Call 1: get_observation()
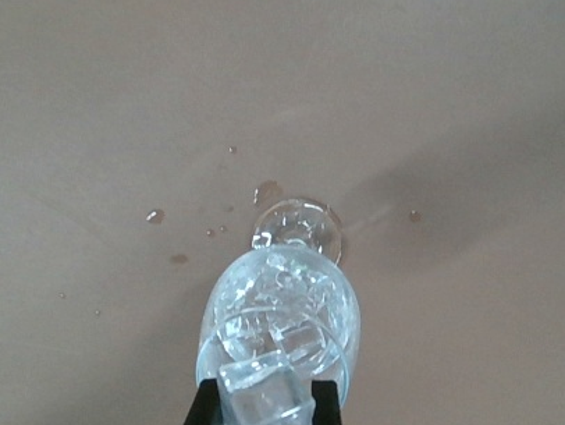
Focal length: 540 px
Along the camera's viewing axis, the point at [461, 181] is 39cm out.
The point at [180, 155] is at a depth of 40cm.
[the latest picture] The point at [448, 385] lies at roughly 43cm from the camera.
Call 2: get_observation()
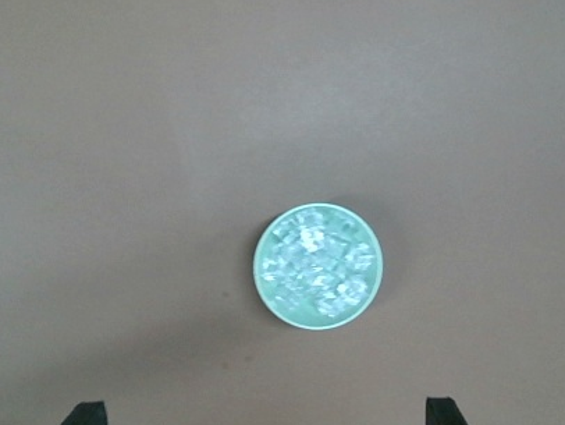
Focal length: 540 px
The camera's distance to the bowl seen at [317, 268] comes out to 58cm.
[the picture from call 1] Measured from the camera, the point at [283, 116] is 39cm away.
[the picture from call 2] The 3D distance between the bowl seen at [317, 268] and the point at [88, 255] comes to 26cm.
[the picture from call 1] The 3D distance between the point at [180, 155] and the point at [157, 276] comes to 10cm.
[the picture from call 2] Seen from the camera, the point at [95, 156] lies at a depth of 60cm.
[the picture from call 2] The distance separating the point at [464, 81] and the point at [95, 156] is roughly 42cm.
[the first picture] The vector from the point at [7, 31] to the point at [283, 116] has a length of 21cm.
